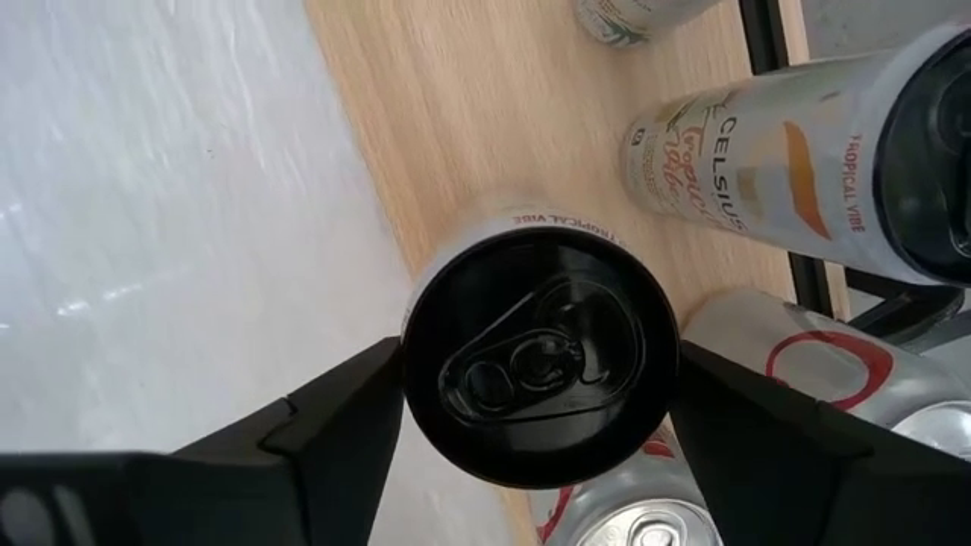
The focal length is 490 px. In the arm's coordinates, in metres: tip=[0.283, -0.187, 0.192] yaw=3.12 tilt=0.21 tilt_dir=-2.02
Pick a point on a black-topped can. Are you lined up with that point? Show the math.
Black-topped can: at (540, 335)
Where the gripper would land: (537, 358)
Gap right in the image ≈ -0.001 m
Gap up in the image ≈ 0.009 m
Image right, in the arm's axes = (cos(yaw), sin(yaw)) = (cos(3.12), sin(3.12)) = (-1.000, 0.022)
Image up, in the arm's axes = (-sin(yaw), cos(yaw)) = (-0.022, -1.000)
Move = gap right * image right + gap up * image up = -0.001 * (-1.000, 0.022) + 0.009 * (-0.022, -1.000) = (0.001, -0.009) m
New position = tip + move = (0.283, -0.187) + (0.001, -0.009) = (0.284, -0.196) m
Length of the move = sqrt(0.001^2 + (-0.009)^2) = 0.009 m
Lined up (within 0.02 m)? 0.009 < 0.02, so yes
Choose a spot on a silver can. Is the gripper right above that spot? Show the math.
Silver can: at (639, 505)
Where the gripper would land: (537, 358)
Gap right in the image ≈ 0.039 m
Gap up in the image ≈ -0.060 m
Image right, in the arm's axes = (cos(yaw), sin(yaw)) = (cos(3.12), sin(3.12)) = (-1.000, 0.022)
Image up, in the arm's axes = (-sin(yaw), cos(yaw)) = (-0.022, -1.000)
Move = gap right * image right + gap up * image up = 0.039 * (-1.000, 0.022) + (-0.060) * (-0.022, -1.000) = (-0.038, 0.061) m
New position = tip + move = (0.283, -0.187) + (-0.038, 0.061) = (0.245, -0.126) m
Length of the move = sqrt((-0.038)^2 + 0.061^2) = 0.072 m
Lined up (within 0.02 m)? 0.072 >= 0.02, so no
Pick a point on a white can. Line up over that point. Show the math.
White can: at (625, 23)
Where the gripper would land: (537, 358)
Gap right in the image ≈ 0.056 m
Gap up in the image ≈ 0.105 m
Image right, in the arm's axes = (cos(yaw), sin(yaw)) = (cos(3.12), sin(3.12)) = (-1.000, 0.022)
Image up, in the arm's axes = (-sin(yaw), cos(yaw)) = (-0.022, -1.000)
Move = gap right * image right + gap up * image up = 0.056 * (-1.000, 0.022) + 0.105 * (-0.022, -1.000) = (-0.058, -0.104) m
New position = tip + move = (0.283, -0.187) + (-0.058, -0.104) = (0.225, -0.291) m
Length of the move = sqrt((-0.058)^2 + (-0.104)^2) = 0.119 m
Already lined up (within 0.02 m)? 0.119 >= 0.02, so no
